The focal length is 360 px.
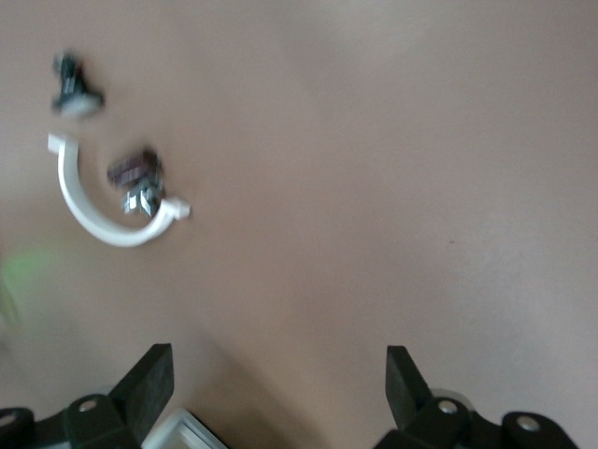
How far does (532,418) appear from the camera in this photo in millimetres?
96

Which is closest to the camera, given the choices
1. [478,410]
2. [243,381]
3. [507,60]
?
[507,60]

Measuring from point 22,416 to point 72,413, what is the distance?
12 mm

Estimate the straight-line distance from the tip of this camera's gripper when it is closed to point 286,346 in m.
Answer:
0.319

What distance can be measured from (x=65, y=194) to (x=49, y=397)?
40.9 centimetres

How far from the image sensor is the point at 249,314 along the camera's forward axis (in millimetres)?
470

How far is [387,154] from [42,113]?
1.431 ft

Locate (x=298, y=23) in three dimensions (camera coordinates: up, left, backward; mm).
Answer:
(200, 3, -352)

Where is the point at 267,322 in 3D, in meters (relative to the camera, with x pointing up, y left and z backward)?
(-0.121, 0.044, -0.466)

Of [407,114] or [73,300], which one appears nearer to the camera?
[407,114]

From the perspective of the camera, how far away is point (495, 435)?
3.91 inches

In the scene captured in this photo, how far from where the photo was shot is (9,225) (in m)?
0.535

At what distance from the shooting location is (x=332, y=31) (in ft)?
1.135

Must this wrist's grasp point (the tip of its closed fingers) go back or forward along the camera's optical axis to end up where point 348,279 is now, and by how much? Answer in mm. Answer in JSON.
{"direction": "forward", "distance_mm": 255}

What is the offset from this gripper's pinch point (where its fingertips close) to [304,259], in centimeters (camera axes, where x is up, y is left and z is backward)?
(2.6, -1.3, -26.2)

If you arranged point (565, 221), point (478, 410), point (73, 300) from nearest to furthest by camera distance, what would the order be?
1. point (565, 221)
2. point (478, 410)
3. point (73, 300)

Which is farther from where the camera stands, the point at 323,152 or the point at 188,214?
the point at 188,214

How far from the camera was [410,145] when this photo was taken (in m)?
0.358

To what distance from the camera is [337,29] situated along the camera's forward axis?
344 millimetres

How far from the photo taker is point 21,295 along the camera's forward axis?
22.64 inches

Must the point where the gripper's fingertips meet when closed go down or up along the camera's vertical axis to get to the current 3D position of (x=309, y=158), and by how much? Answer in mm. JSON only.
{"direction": "up", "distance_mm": 137}

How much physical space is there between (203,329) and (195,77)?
32.3cm

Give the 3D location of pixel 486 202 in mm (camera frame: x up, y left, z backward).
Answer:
(26, -182, -355)

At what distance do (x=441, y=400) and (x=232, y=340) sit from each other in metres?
0.417

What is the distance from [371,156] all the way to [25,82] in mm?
441

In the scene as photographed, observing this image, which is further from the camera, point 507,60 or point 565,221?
point 565,221

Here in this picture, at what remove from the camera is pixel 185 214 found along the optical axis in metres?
0.442
